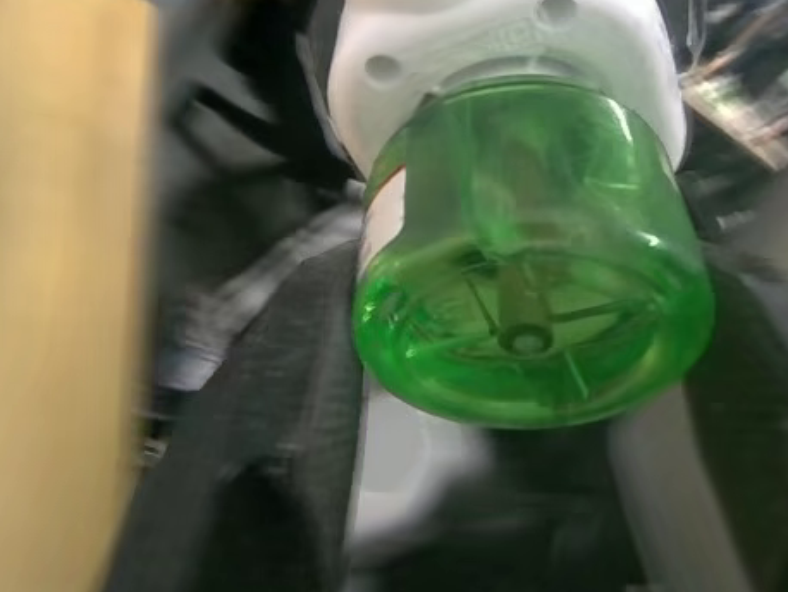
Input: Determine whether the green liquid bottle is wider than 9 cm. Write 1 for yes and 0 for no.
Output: 0
